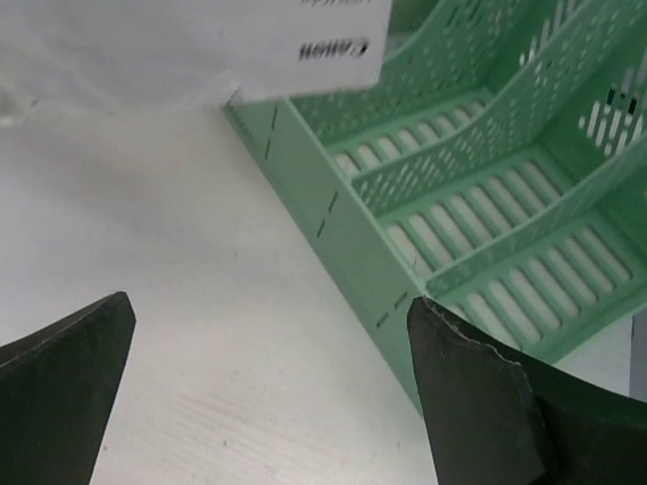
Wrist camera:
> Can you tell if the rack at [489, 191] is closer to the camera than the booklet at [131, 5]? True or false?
False
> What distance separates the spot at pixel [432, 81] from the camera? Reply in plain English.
Estimated at 0.475 m.
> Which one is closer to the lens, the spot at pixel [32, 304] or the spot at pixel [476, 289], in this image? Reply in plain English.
The spot at pixel [32, 304] sits closer.
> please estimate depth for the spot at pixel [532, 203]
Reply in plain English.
Close to 0.471 m.
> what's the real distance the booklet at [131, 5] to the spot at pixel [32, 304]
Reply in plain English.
About 0.240 m apart.
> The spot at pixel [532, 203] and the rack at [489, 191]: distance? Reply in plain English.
Best guess: 0.041 m.
